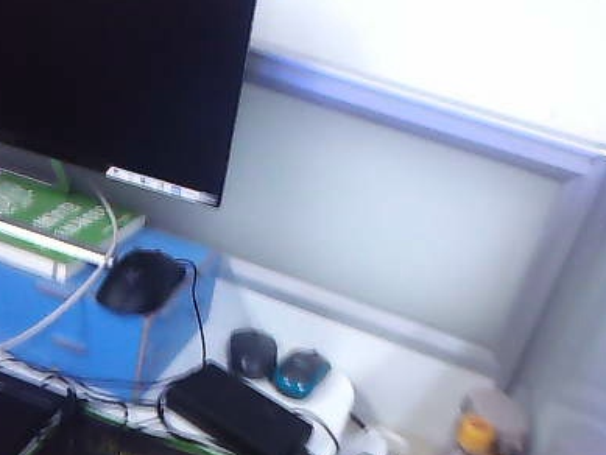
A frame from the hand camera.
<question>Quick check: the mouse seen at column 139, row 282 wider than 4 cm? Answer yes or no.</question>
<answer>yes</answer>
